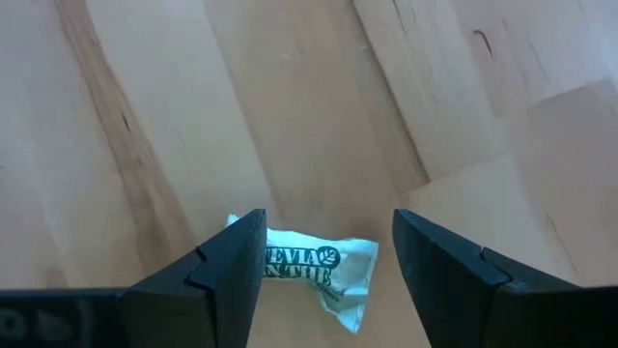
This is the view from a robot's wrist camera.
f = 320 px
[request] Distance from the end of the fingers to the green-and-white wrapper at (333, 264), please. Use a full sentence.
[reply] The gap from the gripper tips to the green-and-white wrapper at (333, 264) is around 1.2 centimeters.
